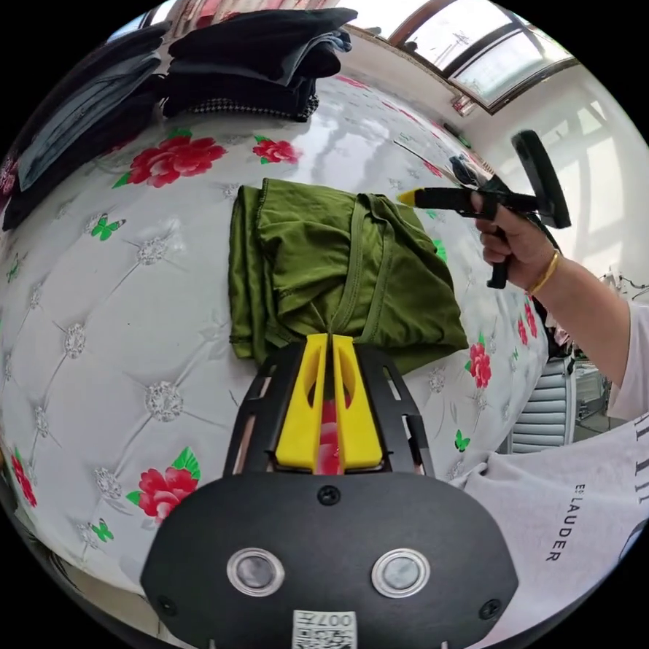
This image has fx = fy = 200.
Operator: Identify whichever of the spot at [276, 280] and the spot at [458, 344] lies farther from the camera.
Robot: the spot at [458, 344]
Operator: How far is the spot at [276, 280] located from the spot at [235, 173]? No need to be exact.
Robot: 18cm
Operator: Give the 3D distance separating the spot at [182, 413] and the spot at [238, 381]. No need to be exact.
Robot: 6cm
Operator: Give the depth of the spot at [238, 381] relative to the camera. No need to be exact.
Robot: 16cm
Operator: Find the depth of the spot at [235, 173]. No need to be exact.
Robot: 22cm
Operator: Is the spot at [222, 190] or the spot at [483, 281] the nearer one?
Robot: the spot at [222, 190]
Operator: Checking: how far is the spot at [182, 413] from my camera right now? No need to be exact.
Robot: 14cm
